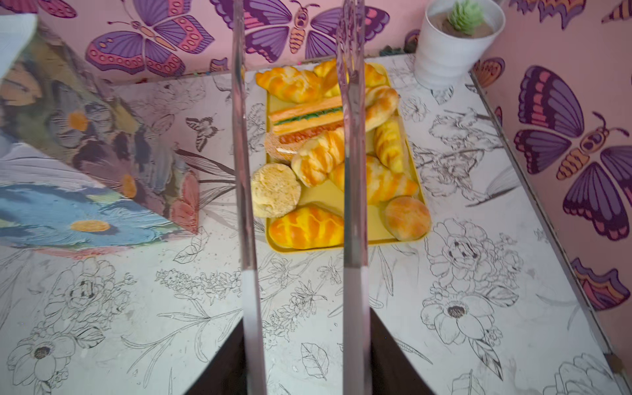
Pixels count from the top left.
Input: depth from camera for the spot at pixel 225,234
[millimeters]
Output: 382 millimeters.
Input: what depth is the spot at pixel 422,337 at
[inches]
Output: 12.1 inches.
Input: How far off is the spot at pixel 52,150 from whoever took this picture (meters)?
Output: 0.187 meters.
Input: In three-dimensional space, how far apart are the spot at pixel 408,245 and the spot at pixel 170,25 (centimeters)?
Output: 62.9 centimeters.
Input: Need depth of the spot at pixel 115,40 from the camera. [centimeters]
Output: 49.4 centimeters.
